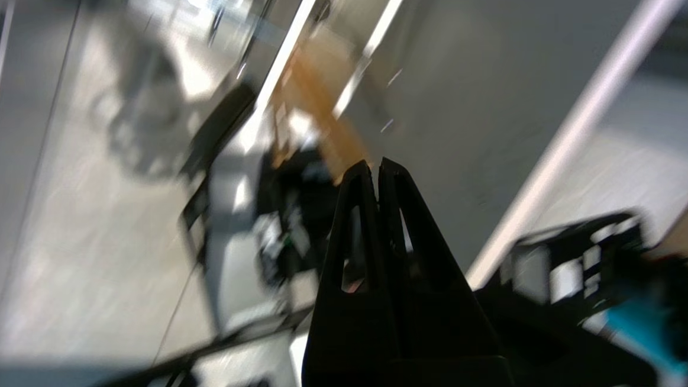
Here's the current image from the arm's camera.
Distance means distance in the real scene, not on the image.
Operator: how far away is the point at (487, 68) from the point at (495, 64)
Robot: Roughly 0.3 in in a straight line.
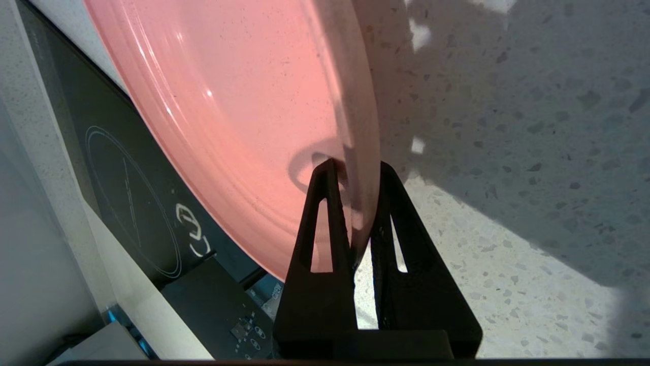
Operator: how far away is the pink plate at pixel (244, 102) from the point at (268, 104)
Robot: Roughly 0.9 in in a straight line.
